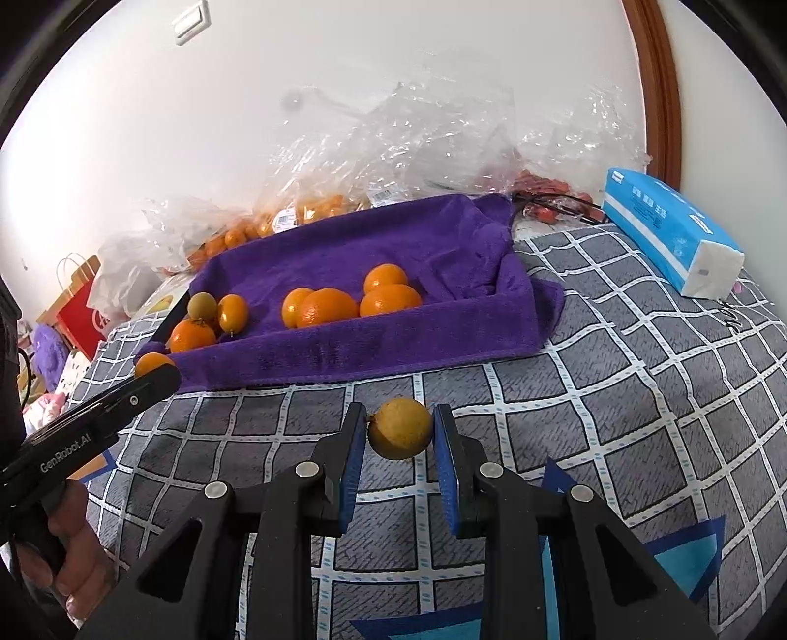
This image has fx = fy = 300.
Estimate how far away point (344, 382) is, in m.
0.188
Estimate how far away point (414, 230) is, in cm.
31.9
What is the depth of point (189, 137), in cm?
38.7
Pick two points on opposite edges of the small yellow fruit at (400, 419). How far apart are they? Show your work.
Physical span ≈ 2.5 cm
Endpoints: (400, 397), (400, 460)
Span in the image = 460 - 397 = 63 px
